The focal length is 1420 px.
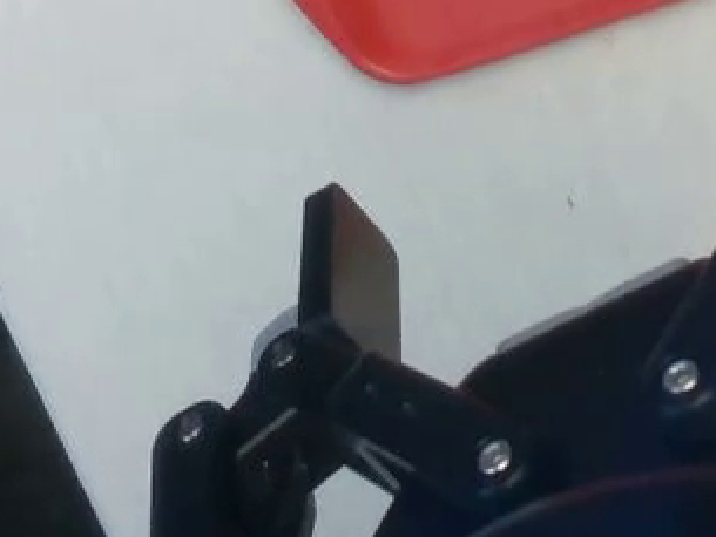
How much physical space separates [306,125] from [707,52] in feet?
0.568

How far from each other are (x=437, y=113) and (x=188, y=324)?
164 mm

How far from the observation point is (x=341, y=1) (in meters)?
0.576

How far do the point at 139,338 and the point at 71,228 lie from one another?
0.061m

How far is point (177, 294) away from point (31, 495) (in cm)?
116.4

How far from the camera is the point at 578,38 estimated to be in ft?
1.870

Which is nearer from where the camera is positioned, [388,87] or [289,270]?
[388,87]

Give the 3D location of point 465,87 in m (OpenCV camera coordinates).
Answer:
(0.045, -0.075, 0.592)

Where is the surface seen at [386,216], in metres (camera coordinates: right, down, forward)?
(0.012, -0.023, 0.622)

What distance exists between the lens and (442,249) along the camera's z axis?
0.621 metres

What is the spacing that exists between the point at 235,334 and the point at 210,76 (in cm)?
12.3

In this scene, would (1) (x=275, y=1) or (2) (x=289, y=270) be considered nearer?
(1) (x=275, y=1)

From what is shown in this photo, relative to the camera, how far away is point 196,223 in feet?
2.148

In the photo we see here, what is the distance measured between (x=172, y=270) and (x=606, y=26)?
0.233 meters

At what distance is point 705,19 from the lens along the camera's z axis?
1.809ft

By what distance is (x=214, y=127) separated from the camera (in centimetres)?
63.5

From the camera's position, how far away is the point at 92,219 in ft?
2.202

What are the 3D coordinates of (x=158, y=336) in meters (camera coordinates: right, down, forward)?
(-0.095, 0.033, 0.682)

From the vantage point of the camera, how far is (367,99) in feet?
1.991

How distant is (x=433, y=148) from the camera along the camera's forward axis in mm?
605
